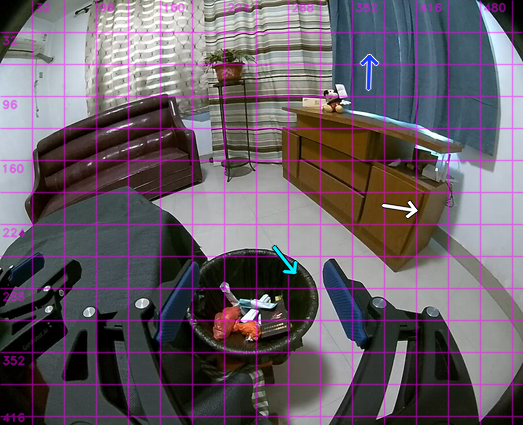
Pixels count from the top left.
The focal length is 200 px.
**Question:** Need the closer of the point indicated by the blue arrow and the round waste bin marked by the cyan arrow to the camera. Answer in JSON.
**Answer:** {"result": "round waste bin marked by the cyan arrow"}

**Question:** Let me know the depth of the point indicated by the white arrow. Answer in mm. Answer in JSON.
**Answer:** {"result_mm": 658}

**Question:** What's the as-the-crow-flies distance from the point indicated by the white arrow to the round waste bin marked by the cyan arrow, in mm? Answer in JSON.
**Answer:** {"result_mm": 645}

